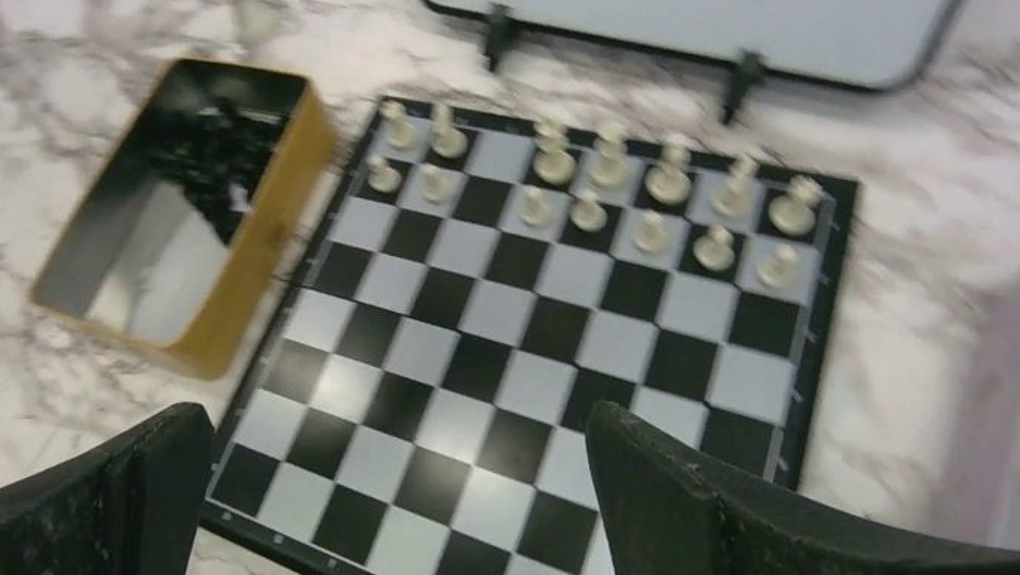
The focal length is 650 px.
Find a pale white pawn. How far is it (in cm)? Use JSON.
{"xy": [791, 210], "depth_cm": 32.6}
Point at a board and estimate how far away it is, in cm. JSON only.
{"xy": [465, 321], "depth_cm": 34.8}
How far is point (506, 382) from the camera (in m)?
0.330
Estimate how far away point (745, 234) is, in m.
0.333
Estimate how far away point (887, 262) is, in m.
0.329
